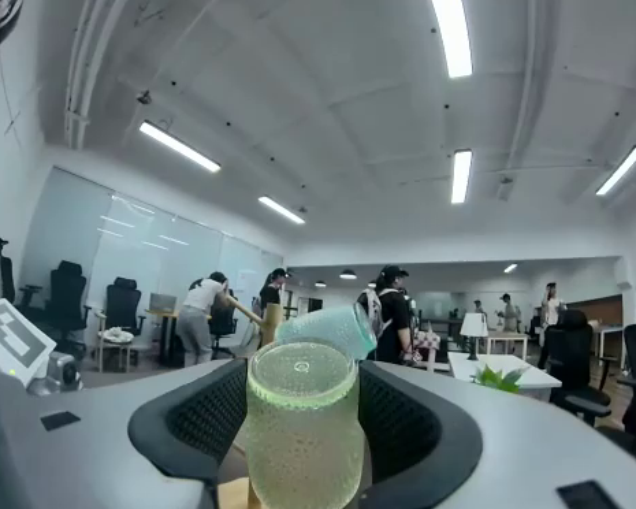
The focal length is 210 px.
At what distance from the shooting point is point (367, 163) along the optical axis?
11.709 feet

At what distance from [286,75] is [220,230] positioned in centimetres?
310.1

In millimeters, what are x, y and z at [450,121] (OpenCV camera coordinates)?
(1861, -1855, 2349)

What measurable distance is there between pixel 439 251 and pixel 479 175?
162.5 cm

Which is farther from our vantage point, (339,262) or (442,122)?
(339,262)

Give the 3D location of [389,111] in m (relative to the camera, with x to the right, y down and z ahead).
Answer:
(0.994, -1.966, 2.474)

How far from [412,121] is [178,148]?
3255 mm

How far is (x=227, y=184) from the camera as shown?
4.246 m

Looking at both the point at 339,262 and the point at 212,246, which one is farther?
the point at 339,262

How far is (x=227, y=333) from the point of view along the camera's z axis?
3.170m

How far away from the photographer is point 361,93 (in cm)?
228.3

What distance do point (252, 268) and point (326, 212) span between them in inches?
93.77

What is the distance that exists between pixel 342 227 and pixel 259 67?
3770mm

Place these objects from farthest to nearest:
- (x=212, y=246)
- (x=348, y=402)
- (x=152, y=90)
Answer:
(x=212, y=246)
(x=152, y=90)
(x=348, y=402)

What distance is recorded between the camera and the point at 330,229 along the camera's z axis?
17.363 ft

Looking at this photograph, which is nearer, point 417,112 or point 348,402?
point 348,402

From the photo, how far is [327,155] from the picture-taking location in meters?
3.507

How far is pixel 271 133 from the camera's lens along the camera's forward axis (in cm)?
307.4

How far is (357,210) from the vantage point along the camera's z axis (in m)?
4.979

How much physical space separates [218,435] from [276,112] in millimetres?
3452

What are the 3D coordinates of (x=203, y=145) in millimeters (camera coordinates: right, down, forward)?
(-2061, -1991, 3209)

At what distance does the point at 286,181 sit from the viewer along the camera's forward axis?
14.142 feet

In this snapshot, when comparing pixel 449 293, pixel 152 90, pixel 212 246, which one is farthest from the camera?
pixel 449 293
